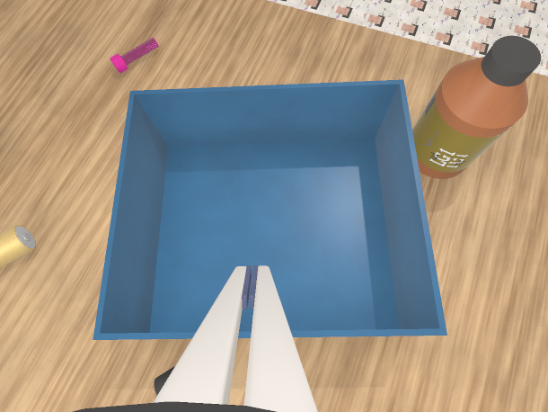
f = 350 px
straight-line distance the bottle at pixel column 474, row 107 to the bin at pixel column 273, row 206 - 17.7 centimeters.
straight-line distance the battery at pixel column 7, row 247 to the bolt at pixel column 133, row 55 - 23.1 centimeters.
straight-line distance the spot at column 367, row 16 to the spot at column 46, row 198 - 163.3 centimeters.
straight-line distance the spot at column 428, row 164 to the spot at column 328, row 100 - 11.2 centimeters.
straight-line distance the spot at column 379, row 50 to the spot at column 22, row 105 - 39.7 centimeters.
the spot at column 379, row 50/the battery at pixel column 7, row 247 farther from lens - The spot at column 379, row 50.
